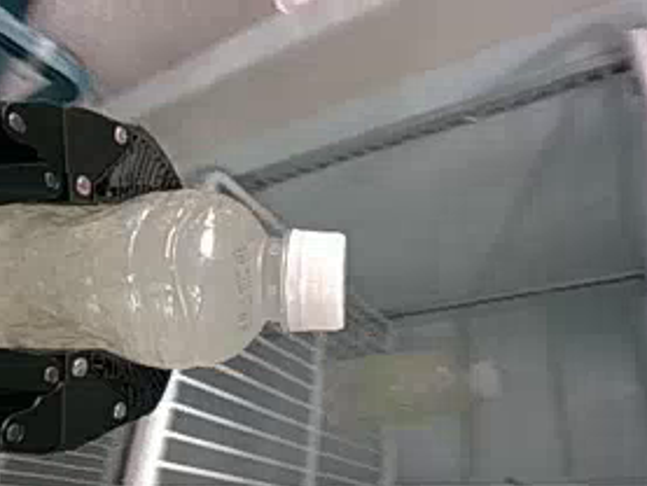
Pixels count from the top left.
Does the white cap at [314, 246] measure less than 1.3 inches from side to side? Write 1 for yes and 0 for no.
1
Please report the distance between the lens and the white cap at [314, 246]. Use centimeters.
15
